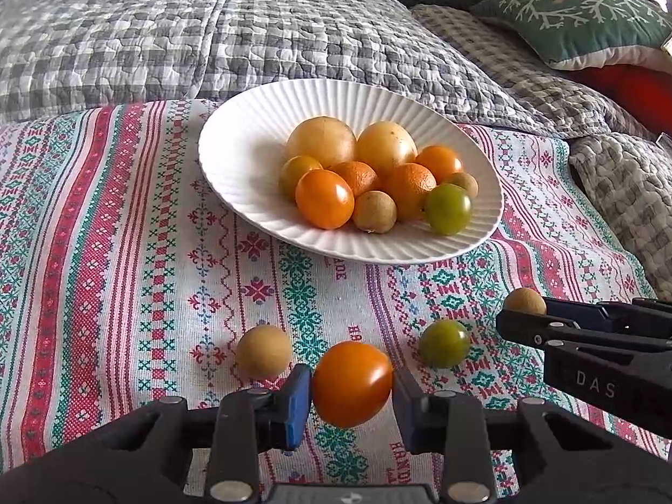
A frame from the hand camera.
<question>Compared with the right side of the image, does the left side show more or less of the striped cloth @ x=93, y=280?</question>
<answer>more</answer>
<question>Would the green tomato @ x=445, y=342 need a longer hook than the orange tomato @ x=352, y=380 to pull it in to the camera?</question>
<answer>yes</answer>
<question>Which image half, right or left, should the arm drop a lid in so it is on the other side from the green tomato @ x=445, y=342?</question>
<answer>left</answer>
